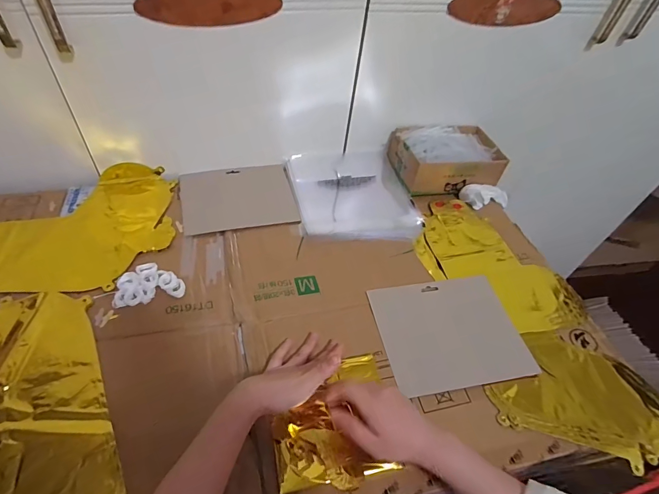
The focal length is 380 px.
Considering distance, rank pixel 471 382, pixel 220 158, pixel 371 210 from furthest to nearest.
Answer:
pixel 371 210 > pixel 220 158 > pixel 471 382

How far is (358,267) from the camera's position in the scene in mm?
608

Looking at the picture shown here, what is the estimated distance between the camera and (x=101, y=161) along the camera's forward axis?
65.2cm

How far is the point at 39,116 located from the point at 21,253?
222mm

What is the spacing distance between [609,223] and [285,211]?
1224mm

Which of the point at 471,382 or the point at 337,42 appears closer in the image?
the point at 471,382

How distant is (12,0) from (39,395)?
0.511m

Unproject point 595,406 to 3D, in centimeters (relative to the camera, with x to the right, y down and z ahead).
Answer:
(34.5, 20.9, 50.3)

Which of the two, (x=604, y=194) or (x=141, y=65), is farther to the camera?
(x=604, y=194)

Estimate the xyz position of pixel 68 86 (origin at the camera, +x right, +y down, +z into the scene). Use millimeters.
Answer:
(-396, -241, 566)

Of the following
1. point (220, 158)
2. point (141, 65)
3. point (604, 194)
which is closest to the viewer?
point (141, 65)

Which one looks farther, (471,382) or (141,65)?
(141,65)

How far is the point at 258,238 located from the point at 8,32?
42.5cm

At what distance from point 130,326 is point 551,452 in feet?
1.810

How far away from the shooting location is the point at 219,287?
0.548m

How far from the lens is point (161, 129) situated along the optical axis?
663 millimetres

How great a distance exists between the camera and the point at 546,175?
4.208 ft

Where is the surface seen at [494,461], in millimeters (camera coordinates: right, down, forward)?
(195, 257, 449)

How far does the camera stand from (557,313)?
0.594 m

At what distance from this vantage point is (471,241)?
676 mm

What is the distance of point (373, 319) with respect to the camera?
1.788 feet

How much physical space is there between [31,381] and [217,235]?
0.312 metres

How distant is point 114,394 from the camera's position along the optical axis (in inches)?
16.71
